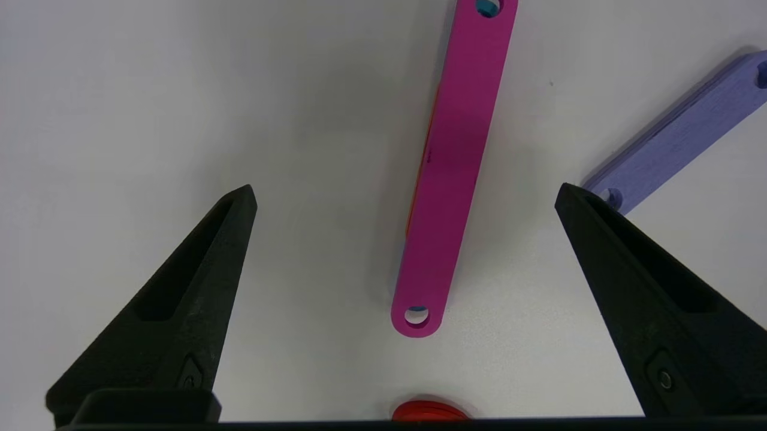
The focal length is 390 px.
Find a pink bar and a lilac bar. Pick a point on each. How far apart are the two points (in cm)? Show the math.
Pink bar: at (452, 167), depth ≈ 13.5 cm
Lilac bar: at (676, 137), depth ≈ 14.5 cm
Offset in the image plane ≈ 8.8 cm
Depth offset = 14.5 − 13.5 = 1.0 cm
Distance = √(offset in the image plane² + depth offset²) = √(8.8² + 1.0²) = 8.9 cm
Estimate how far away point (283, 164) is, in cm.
14.6
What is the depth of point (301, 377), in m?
0.163
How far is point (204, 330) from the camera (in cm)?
8.3
